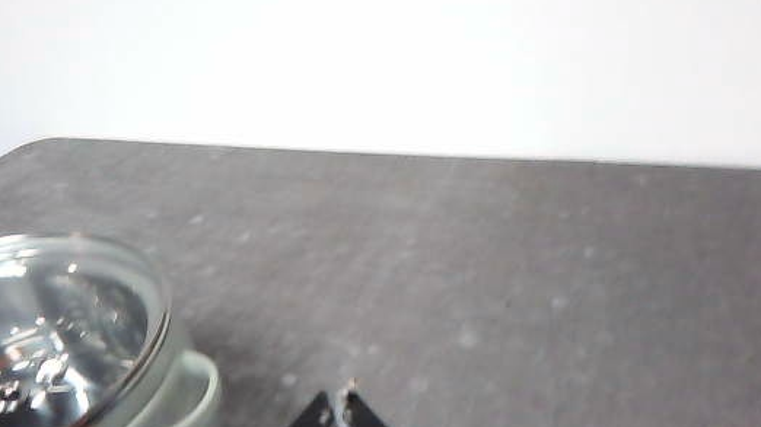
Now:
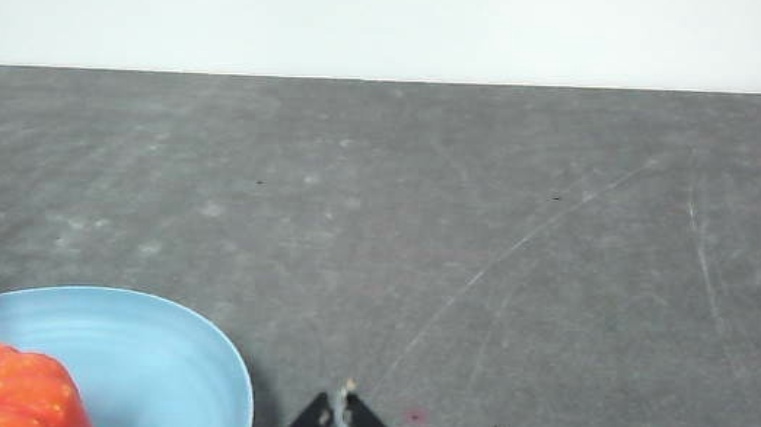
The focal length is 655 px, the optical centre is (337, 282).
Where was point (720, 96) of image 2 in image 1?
out of view
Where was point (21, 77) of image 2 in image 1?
[280, 164]
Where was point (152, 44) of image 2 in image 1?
[393, 129]
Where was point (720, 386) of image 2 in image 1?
out of view
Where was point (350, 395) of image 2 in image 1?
on the gripper
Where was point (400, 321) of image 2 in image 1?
out of view
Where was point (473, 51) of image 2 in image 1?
[727, 134]
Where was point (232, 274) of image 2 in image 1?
[496, 422]
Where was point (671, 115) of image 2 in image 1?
out of view
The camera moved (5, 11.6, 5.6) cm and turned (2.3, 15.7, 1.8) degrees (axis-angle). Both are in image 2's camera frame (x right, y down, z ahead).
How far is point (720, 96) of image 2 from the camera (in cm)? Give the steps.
Match in image 1: out of view, so can't triangulate
Depth ≈ 67.8 cm
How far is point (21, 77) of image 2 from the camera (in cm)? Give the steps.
Match in image 1: (280, 164)
Lens distortion: small
With the camera's turn undone = (280, 164) rotated by (-2.3, -15.7, -1.8) degrees = (87, 189)
Parallax in y = 189 - 77 = 112 px
Pixels from centre = 189 - 282 = -93 px
Depth = (focal length * move down - pixels from centre * move ahead) / parallax = (655 * 11.6 - (-93) * 5.6) / 112 = (7598 - (-520.8)) / 112 = 8118.8 / 112 = 72.5 cm
